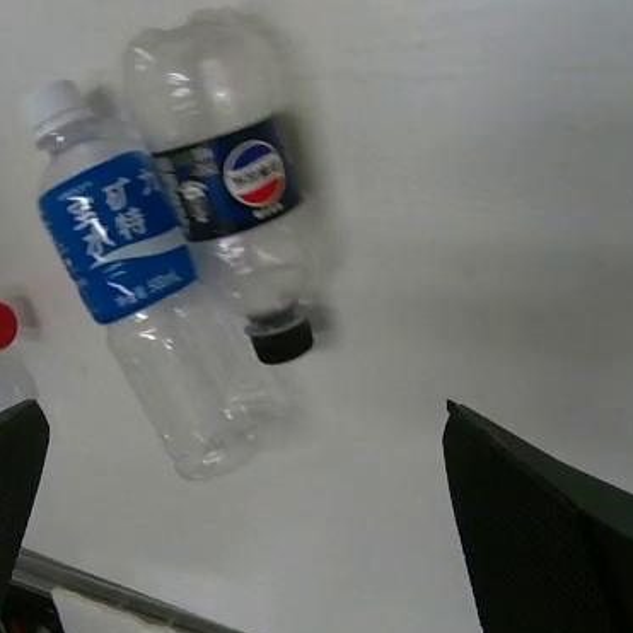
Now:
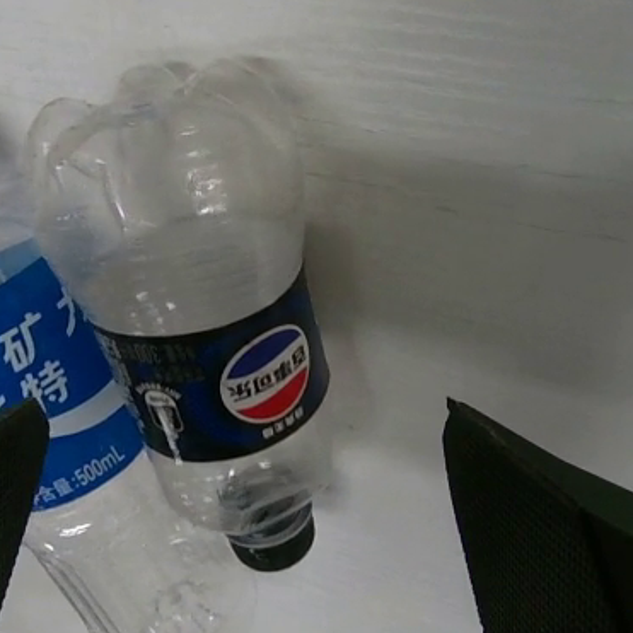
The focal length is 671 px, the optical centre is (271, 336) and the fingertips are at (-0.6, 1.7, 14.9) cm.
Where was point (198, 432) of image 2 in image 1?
[217, 213]
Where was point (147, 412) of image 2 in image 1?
[189, 207]
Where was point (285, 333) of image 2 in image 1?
[262, 147]
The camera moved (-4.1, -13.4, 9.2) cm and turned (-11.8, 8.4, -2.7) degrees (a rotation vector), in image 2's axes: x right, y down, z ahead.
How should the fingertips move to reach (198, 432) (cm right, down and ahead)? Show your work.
Match in image 1: (217, 213)
Lens distortion: small
Without the rotation = (217, 213) rotated by (11.8, -8.4, 2.7) degrees = (119, 52)
Disparity in y = 52 - 432 = -380 px
Pixels from centre = 52 - 336 = -284 px
Depth = (focal length · move down - pixels from centre · move ahead) / disparity = (671 · (-13.4) - (-284) · 9.2) / (-380) = (-8991.4 - (-2612.8)) / (-380) = -6378.6 / (-380) = 16.8 cm
Right of the camera = (x - centre x) · depth / focal length = (198 - 271) · 16.8 / 671 = -1.8 cm
Down from the camera = (y - centre y) · depth / focal length = (432 - 336) · 16.8 / 671 = 2.4 cm
From the fingertips = (right, down, depth) - fingertips = (-1.8, 2.4, 16.8) - (-0.6, 1.7, 14.9) = (-1.2, 0.7, 1.9) cm
Is that point where the fingertips would close? no
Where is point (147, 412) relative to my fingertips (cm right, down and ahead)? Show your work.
Match in image 1: (189, 207)
Lens distortion: small
Without the rotation = (189, 207) rotated by (11.8, -8.4, 2.7) degrees = (88, 42)
Disparity in y = 42 - 412 = -370 px
Pixels from centre = 42 - 336 = -294 px
Depth = (focal length · move down - pixels from centre · move ahead) / disparity = (671 · (-13.4) - (-294) · 9.2) / (-370) = (-8991.4 - (-2704.8)) / (-370) = -6286.6 / (-370) = 17.0 cm
Right of the camera = (x - centre x) · depth / focal length = (147 - 271) · 17.0 / 671 = -3.1 cm
Down from the camera = (y - centre y) · depth / focal length = (412 - 336) · 17.0 / 671 = 1.9 cm
From the fingertips = (right, down, depth) - fingertips = (-3.1, 1.9, 17.0) - (-0.6, 1.7, 14.9) = (-2.5, 0.2, 2.1) cm
Is that point where the fingertips would close? maybe
